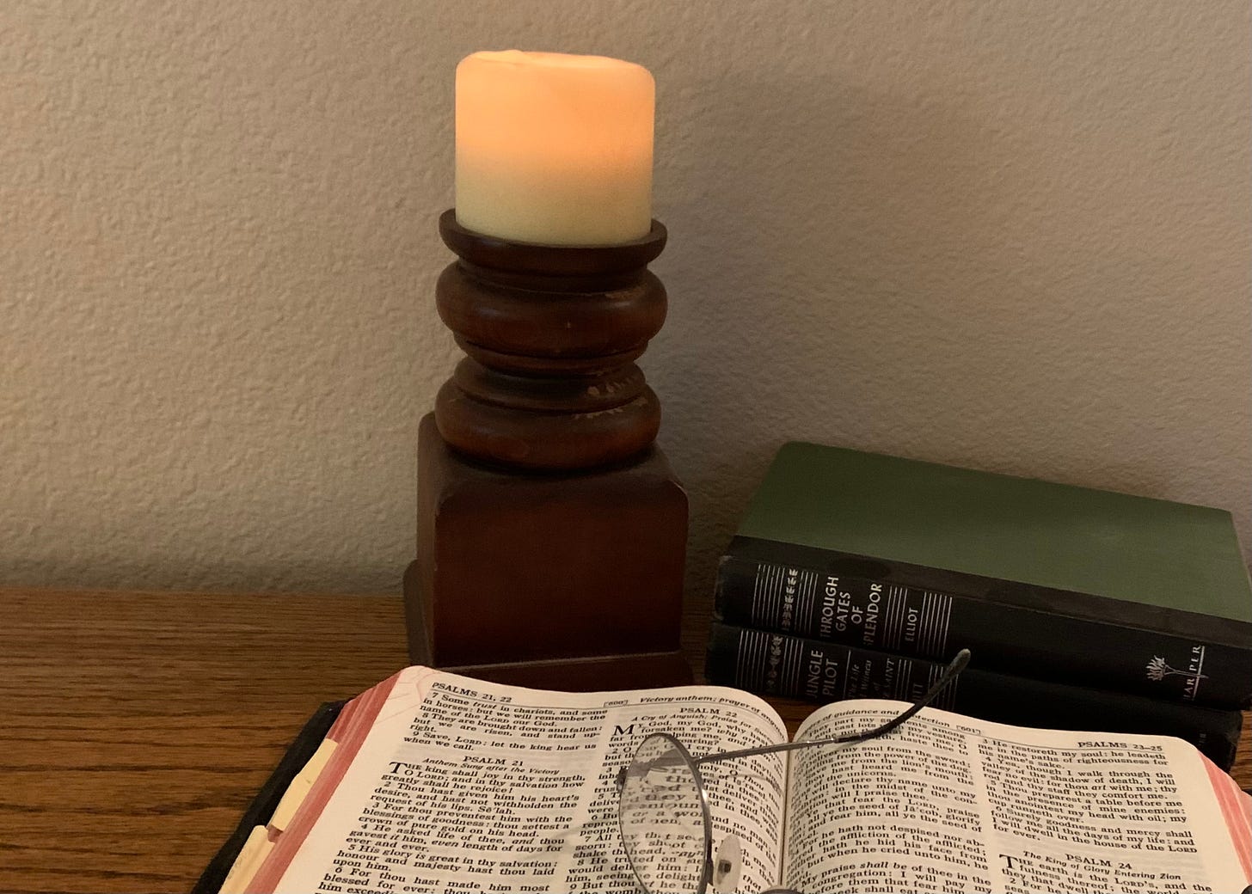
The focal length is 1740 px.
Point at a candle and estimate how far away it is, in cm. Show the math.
Location: (554, 148)
Opposite edges: (458, 98), (651, 198)
Apparent span = sqrt((651 - 458)**2 + (198 - 98)**2) = 217 px
Actual span ~ 7.7 cm
Depth = focal length * actual span / apparent span = 1740 * 7.7 / 217 = 61.7 cm
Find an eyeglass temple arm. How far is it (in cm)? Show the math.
Location: (858, 737)
Opposite edges: (695, 762), (968, 661)
Apparent span = sqrt((968 - 695)**2 + (762 - 661)**2) = 291 px
Actual span ~ 10.8 cm
Depth = focal length * actual span / apparent span = 1740 * 10.8 / 291 = 64.6 cm
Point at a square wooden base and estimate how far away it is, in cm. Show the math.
Location: (547, 572)
Opposite edges: (417, 548), (680, 597)
Apparent span = sqrt((680 - 417)**2 + (597 - 548)**2) = 268 px
Actual span ~ 10.1 cm
Depth = focal length * actual span / apparent span = 1740 * 10.1 / 268 = 65.6 cm
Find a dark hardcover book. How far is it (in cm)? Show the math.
Location: (968, 693)
Opposite edges: (708, 652), (1238, 734)
Apparent span = sqrt((1238 - 708)**2 + (734 - 652)**2) = 536 px
Actual span ~ 20.1 cm
Depth = focal length * actual span / apparent span = 1740 * 20.1 / 536 = 65.2 cm
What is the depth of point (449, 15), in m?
0.69
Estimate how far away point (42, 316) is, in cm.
71.5
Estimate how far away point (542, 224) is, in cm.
61.8
